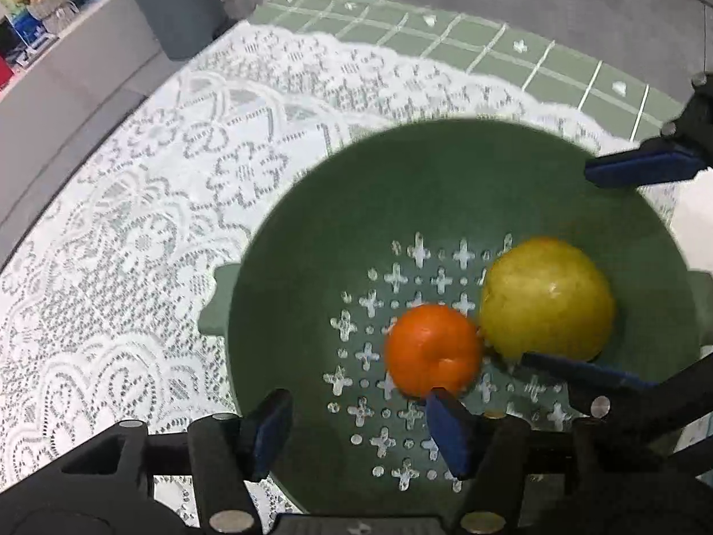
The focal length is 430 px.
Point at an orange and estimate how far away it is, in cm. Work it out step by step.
Pixel: (434, 343)
Edge pixels: (384, 354), (481, 346)
Size in pixels = sqrt((481 - 384)^2 + (354 - 346)^2) = 97 px
Real size: about 4.8 cm
Depth = focal length * real size / size in pixels = 430 * 4.8 / 97 = 21.3 cm
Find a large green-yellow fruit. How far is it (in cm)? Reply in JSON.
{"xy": [545, 299], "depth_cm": 17.4}
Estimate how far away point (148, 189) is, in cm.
33.5
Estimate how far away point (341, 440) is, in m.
0.211
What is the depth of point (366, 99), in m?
0.328
